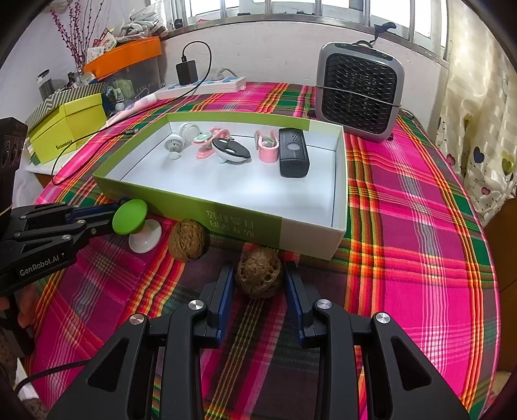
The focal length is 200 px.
<question>How broad is the bumpy brown walnut? Measure in m.</question>
<answer>0.025 meters</answer>
<question>Camera-wise, the black gadget or the green knob, which is closer?</question>
<answer>the green knob</answer>
<question>Please determine how far apart the black gadget at (293, 157) and the bumpy brown walnut at (259, 272) are. Measure in m.</question>
<answer>0.110 meters</answer>
